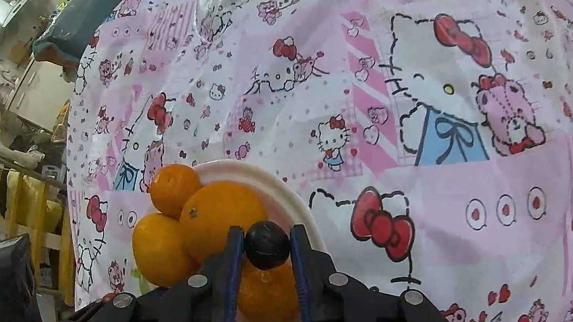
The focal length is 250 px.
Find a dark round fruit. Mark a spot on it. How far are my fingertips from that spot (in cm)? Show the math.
Where the fingertips would meet: pixel (267, 239), depth ~ 12.9 cm
Dark round fruit: pixel (267, 241), depth ~ 11.4 cm
Ahead = object depth - fingertip depth = 11.4 - 12.9 = -1.5 cm
Right of the fingertips ~ 0.0 cm
Down from the fingertips ~ -0.3 cm
Straight-line distance = sqrt(ahead**2 + right**2 + down**2) = sqrt((-1.5)**2 + 0.0**2 + (-0.3)**2) = 1.5 cm
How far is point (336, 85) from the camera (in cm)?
18.1
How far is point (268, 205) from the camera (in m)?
0.171
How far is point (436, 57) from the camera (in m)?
0.141
